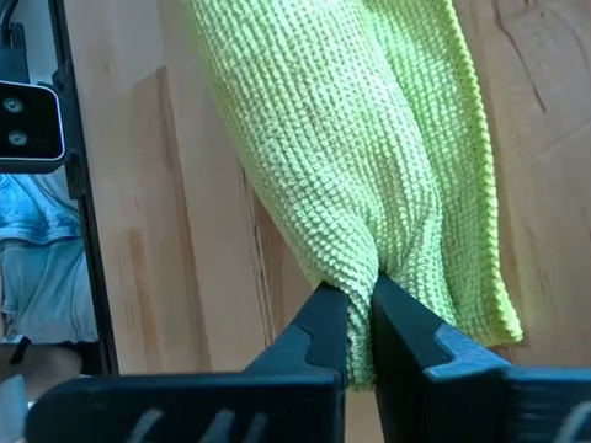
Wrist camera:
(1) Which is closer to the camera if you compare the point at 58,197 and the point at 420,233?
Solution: point at 420,233
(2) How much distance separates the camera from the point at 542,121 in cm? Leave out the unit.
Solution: 8.3
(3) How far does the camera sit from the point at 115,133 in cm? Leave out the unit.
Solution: 21.7
